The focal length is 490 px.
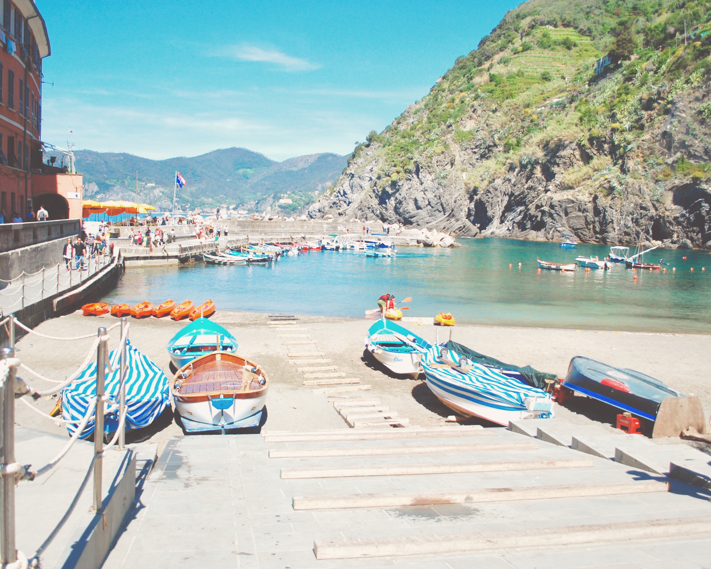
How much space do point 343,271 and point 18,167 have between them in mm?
30195

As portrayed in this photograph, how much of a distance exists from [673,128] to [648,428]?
87064 millimetres

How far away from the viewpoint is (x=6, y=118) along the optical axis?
25.9 m

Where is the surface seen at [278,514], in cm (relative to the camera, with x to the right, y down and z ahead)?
(-75, 223, 479)

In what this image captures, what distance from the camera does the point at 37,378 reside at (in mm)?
13648

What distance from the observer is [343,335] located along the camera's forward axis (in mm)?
20031

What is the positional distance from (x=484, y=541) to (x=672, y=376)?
47.5 feet

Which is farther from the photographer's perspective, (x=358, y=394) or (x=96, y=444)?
(x=358, y=394)

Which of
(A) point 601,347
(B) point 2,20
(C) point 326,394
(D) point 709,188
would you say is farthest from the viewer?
(D) point 709,188

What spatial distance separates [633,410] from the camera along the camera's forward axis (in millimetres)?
11141

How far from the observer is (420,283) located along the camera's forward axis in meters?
43.2

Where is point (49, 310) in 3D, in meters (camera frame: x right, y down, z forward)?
(-12.28, 1.04, 19.78)

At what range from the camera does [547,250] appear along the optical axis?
256 feet

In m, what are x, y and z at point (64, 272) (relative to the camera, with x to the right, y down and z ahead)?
(-15.55, -0.64, 26.36)

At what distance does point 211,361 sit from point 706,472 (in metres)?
9.94

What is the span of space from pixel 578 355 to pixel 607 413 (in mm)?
5709

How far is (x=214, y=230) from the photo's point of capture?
7362 cm

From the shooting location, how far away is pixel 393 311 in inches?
911

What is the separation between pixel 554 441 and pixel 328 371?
8174 mm

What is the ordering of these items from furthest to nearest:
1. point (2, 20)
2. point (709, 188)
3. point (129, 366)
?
point (709, 188), point (2, 20), point (129, 366)

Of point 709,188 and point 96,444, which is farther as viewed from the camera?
point 709,188

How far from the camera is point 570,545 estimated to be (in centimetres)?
439

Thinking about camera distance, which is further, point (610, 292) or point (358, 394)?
point (610, 292)
